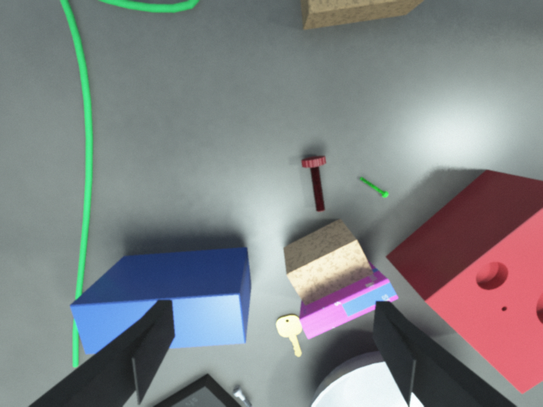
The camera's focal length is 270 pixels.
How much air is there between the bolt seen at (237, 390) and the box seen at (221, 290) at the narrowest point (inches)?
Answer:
about 4.6 inches
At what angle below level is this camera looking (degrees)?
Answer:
about 74°
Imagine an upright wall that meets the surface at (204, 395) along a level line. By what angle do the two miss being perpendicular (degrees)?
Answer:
about 0°
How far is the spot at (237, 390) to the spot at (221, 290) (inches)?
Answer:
about 6.7 inches
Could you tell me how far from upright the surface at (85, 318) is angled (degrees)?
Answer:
about 90°
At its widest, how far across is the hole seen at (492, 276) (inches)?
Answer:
about 0.8 inches
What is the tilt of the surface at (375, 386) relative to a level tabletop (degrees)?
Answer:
about 0°
